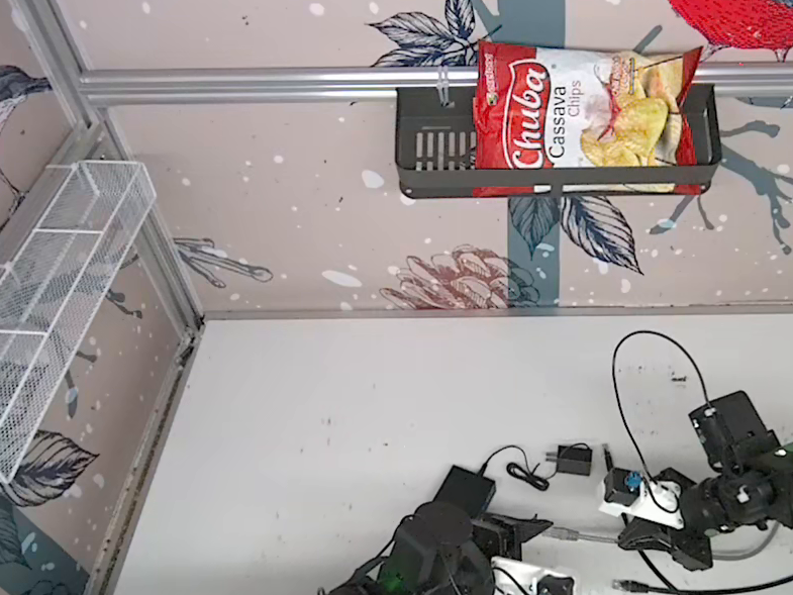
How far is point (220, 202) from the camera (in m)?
1.142
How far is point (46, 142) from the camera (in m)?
0.952
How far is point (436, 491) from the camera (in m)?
0.996
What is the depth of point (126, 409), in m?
1.181
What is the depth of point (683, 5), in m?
0.931
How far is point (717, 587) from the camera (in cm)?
91.6
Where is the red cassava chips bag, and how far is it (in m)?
(539, 106), 0.909 m
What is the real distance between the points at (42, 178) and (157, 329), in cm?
35.0
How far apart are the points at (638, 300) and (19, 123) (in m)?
0.923
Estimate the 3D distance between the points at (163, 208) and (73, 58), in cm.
24.8
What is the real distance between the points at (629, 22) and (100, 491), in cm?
95.4
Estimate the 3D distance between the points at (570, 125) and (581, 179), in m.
0.066
